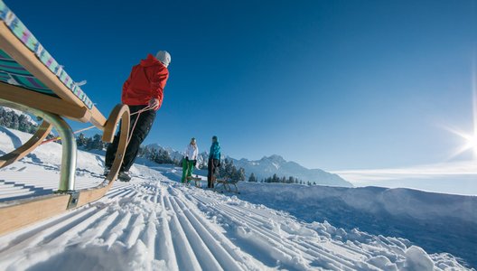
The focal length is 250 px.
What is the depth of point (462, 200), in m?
3.534
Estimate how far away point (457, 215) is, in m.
3.485
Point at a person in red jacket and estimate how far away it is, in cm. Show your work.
Location: (138, 100)
Edges: (118, 177), (159, 51)
Apparent size = √((159 - 118)² + (177 - 51)²) = 133 px
Actual size ≈ 172.6 cm
Distance = focal length · actual size / apparent size = 250 · 172.6 / 133 = 324.4 cm
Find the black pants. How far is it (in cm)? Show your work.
Location: (135, 138)
Edges: (110, 166), (148, 110)
Apparent size = √((148 - 110)² + (166 - 110)²) = 68 px
Actual size ≈ 85.1 cm
Distance = focal length · actual size / apparent size = 250 · 85.1 / 68 = 312.9 cm
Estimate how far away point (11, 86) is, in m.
1.624
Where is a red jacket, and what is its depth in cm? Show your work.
Location: (145, 82)
Edges: (128, 105), (160, 61)
Apparent size = √((160 - 128)² + (105 - 61)²) = 54 px
Actual size ≈ 70.2 cm
Distance = focal length · actual size / apparent size = 250 · 70.2 / 54 = 325.0 cm
